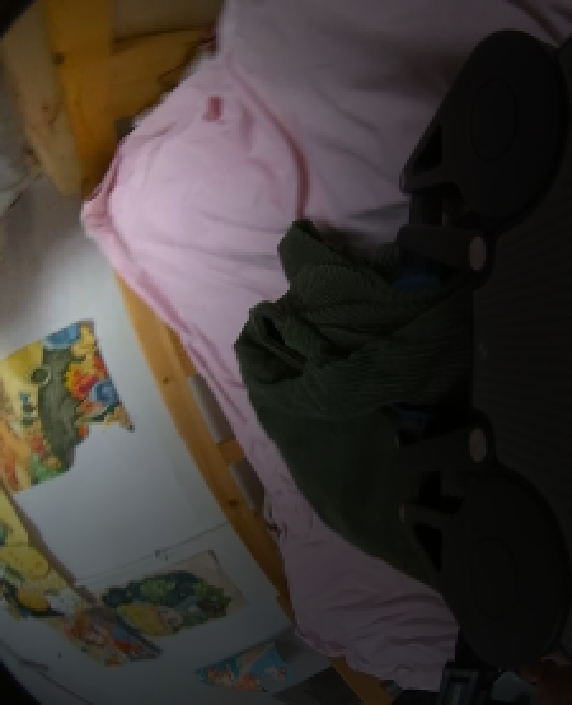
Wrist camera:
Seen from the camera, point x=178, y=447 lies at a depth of 62.5 cm.
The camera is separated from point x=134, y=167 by 29.3 cm.
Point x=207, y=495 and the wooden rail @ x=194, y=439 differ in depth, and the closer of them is the wooden rail @ x=194, y=439.
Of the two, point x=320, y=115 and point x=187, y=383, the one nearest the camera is point x=320, y=115.
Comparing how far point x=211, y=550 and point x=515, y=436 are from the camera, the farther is point x=211, y=550.
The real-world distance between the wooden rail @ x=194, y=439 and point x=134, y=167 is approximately 46.9 cm.
